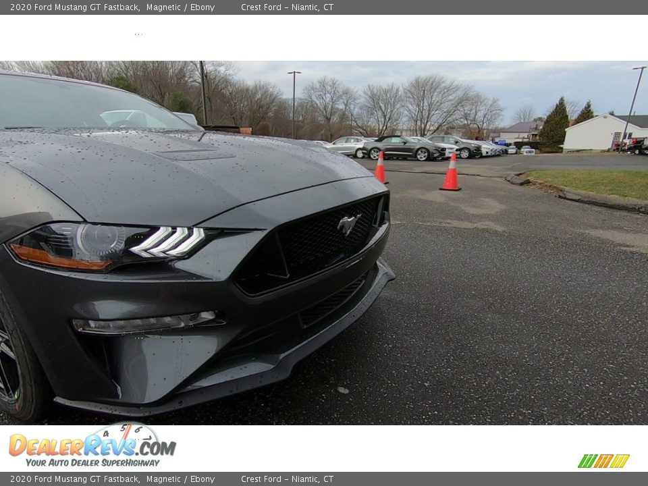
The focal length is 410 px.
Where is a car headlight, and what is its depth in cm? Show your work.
Position in the image: (106, 245)
Edges: (11, 247), (217, 233)
Apparent span = √((217 − 11)² + (247 − 233)²) = 206 px
Physical span ≈ 59.5 cm
Depth = focal length × physical span ÷ apparent span = 410 × 59.5 ÷ 206 = 118.4 cm
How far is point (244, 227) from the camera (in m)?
1.26
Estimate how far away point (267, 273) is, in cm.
133.7
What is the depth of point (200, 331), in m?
1.24
